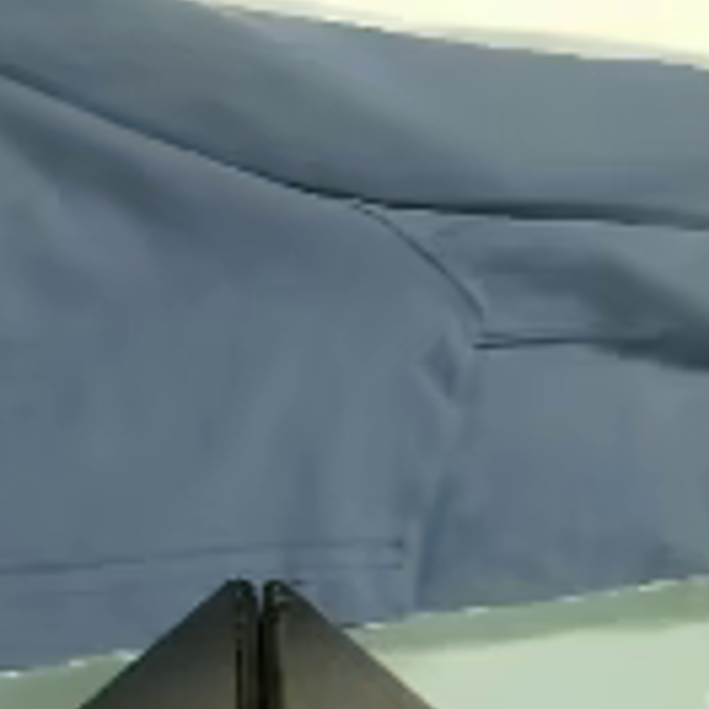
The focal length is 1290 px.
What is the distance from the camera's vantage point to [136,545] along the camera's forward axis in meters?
0.33

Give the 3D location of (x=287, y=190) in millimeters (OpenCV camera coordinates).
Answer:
(-19, -46, 363)

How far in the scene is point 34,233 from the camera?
0.33 meters

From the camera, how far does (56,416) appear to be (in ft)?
1.07

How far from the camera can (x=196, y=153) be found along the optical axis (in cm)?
35.3

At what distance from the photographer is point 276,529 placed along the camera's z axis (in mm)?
348

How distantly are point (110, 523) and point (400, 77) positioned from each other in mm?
161

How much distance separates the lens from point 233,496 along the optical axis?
343 mm

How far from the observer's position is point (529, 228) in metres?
0.40

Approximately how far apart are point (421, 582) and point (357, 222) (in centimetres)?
10.5

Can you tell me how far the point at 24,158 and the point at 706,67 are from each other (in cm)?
24.8

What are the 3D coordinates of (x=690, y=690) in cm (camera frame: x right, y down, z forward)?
(10.9, 10.9, 42.0)

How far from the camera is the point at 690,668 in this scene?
1.382 feet

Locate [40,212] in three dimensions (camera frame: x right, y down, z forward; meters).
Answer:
(-0.080, -0.036, 0.328)

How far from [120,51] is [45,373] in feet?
0.30

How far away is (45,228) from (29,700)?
120mm

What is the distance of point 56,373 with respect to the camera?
0.33 meters

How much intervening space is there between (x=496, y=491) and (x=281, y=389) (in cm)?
7.7
